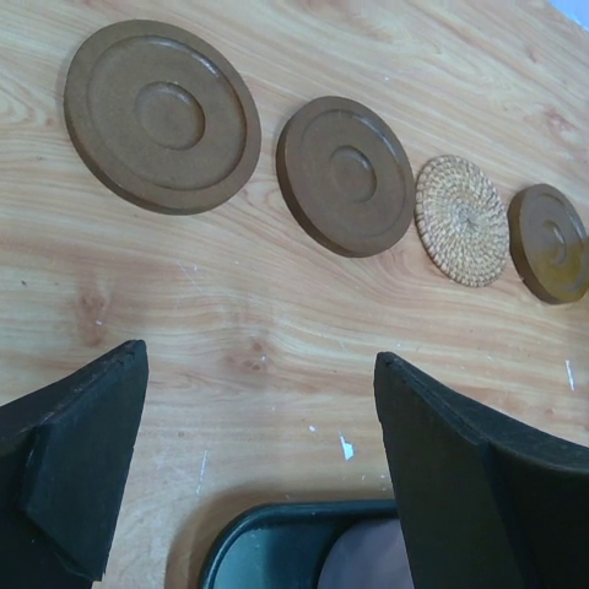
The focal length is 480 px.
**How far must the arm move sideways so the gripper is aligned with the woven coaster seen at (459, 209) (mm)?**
150 to the right

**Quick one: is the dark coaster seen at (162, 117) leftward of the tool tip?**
Yes

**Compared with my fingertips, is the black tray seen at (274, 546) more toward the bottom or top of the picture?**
Bottom

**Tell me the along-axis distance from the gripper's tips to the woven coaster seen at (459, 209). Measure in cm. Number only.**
21.4

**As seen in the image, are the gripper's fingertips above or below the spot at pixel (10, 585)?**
Above

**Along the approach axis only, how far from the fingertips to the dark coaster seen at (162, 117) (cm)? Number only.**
16.2

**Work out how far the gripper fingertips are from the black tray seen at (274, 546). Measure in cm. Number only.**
15.3

